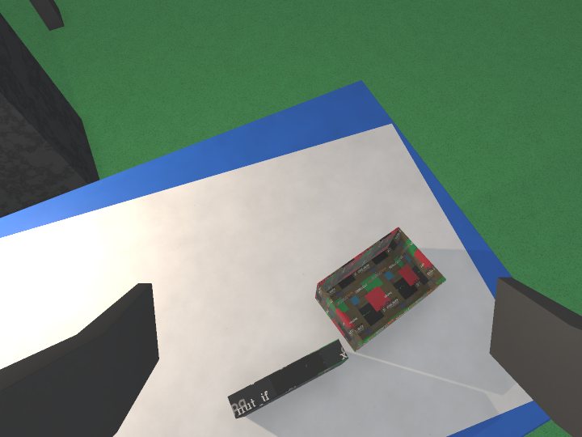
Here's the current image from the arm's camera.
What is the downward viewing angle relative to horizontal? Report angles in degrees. 64
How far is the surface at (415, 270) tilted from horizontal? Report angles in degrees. 90
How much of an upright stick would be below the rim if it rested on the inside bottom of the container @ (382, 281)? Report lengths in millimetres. 65
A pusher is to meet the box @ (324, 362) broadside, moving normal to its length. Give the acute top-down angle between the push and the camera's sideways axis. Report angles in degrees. 66
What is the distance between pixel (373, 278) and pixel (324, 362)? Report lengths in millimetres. 152
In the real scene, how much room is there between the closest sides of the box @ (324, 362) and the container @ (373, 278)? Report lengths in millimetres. 19
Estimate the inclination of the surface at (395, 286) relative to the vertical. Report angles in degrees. 90
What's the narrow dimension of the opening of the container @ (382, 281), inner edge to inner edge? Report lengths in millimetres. 79
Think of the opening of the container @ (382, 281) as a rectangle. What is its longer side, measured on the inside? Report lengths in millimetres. 121
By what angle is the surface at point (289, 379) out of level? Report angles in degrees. 0
